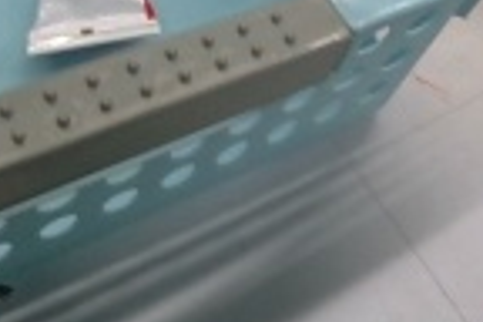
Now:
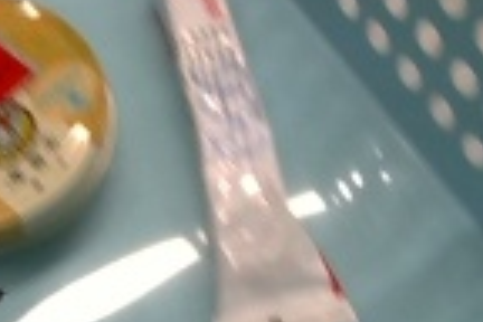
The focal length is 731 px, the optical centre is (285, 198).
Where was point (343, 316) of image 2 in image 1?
[149, 27]
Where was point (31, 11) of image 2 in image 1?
out of view
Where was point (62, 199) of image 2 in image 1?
out of view
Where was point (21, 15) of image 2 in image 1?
out of view
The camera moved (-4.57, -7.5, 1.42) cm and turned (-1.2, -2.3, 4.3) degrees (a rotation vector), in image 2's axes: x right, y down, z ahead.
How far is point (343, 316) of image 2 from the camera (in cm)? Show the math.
Same point in image 1: (149, 27)
Lens distortion: small
Without the rotation = (149, 27) rotated by (1.2, 2.3, -4.3) degrees = (166, 22)
Disparity in y = 22 − 316 = -294 px
Pixels from centre = 22 − 198 = -176 px
Depth = (focal length × move down − pixels from centre × move ahead) / disparity = (731 × (-7.5) − (-176) × 1.42) / (-294) = (-5482.5 − (-249.92)) / (-294) = -5232.58 / (-294) = 17.8 cm
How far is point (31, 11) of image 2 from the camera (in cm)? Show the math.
Same point in image 1: out of view, so can't triangulate
Estimated depth ≈ 19.2 cm
